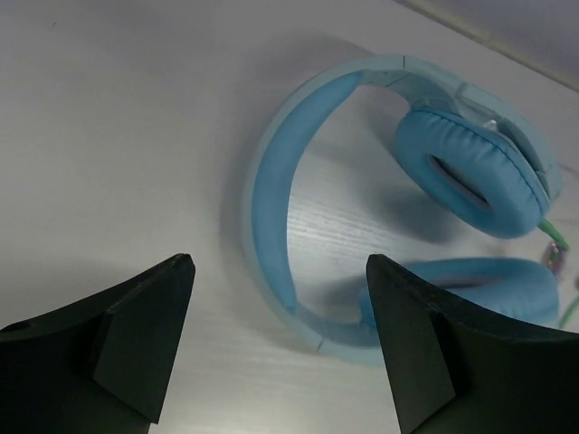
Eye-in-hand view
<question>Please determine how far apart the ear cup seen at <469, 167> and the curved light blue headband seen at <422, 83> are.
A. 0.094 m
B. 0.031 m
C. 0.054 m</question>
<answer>C</answer>
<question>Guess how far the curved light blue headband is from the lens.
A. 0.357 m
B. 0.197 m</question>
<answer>B</answer>
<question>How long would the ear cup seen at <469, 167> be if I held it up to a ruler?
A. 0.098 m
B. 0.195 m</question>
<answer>A</answer>
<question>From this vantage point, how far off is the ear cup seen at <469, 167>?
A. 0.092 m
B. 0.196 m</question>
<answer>B</answer>
